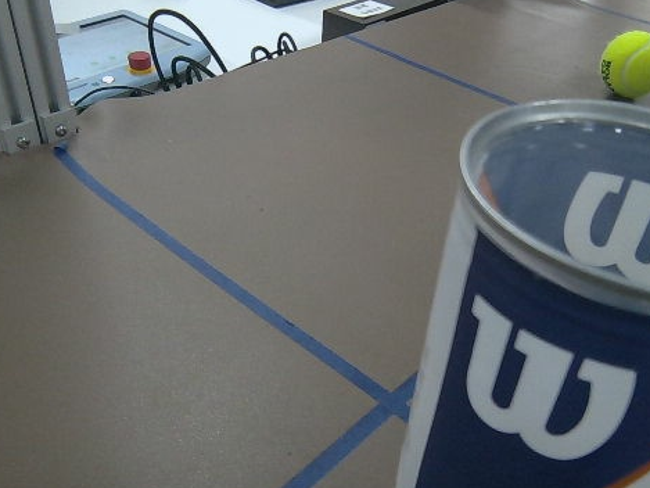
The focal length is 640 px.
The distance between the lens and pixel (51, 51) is fifty-one centimetres.
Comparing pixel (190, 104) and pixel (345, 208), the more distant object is pixel (190, 104).
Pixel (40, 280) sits forty-one centimetres from the camera.
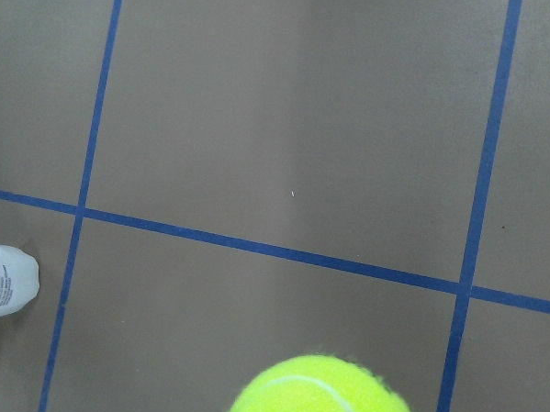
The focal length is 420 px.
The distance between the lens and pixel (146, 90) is forty-six centimetres.
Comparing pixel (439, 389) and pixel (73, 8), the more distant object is pixel (73, 8).
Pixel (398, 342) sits thirty-six centimetres from the camera.
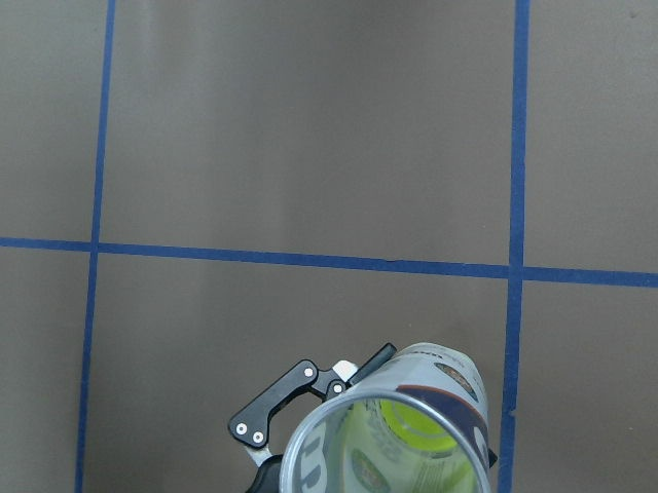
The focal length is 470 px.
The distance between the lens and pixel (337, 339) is forty centimetres.
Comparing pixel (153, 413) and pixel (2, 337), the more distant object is pixel (2, 337).
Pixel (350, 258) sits forty centimetres from the camera.
